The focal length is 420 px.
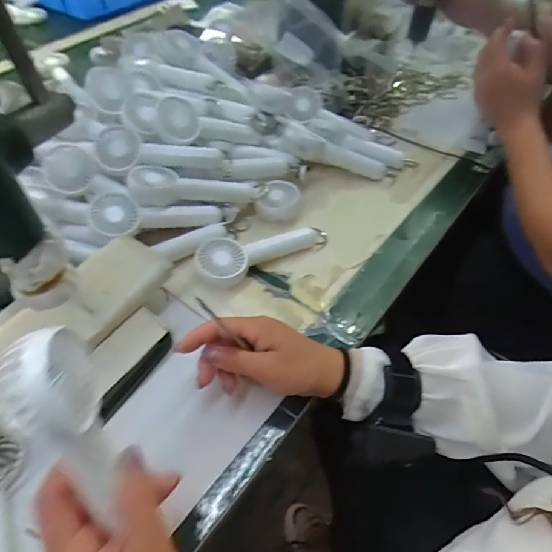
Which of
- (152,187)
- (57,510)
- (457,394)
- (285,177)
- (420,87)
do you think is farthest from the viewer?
(420,87)

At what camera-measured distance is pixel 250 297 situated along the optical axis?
1.524 ft

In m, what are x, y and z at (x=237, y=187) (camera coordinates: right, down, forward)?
(-0.048, -0.110, 0.516)

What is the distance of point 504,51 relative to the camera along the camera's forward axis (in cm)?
50.1

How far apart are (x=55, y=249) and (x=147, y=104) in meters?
0.287

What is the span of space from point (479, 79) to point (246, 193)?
0.345m

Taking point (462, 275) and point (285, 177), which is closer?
point (285, 177)

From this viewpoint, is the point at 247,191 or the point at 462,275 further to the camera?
the point at 462,275

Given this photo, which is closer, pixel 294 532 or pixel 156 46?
pixel 156 46

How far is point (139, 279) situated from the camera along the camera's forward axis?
427mm

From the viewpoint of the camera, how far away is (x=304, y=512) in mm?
812

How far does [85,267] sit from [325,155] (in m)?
0.341

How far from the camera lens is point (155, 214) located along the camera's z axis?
0.484 meters

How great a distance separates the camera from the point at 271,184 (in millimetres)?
534

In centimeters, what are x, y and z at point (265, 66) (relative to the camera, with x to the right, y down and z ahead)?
(-1.9, -37.1, 73.8)

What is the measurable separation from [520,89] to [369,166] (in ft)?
0.789

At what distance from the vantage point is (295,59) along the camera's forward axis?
0.725 meters

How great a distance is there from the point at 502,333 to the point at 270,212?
47.1cm

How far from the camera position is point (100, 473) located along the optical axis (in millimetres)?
238

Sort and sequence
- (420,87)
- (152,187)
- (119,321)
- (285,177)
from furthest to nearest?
(420,87)
(285,177)
(152,187)
(119,321)

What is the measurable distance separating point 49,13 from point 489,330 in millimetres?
1204

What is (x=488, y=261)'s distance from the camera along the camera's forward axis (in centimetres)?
70.8

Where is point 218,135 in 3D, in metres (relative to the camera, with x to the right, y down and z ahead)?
(-0.075, -0.183, 0.542)
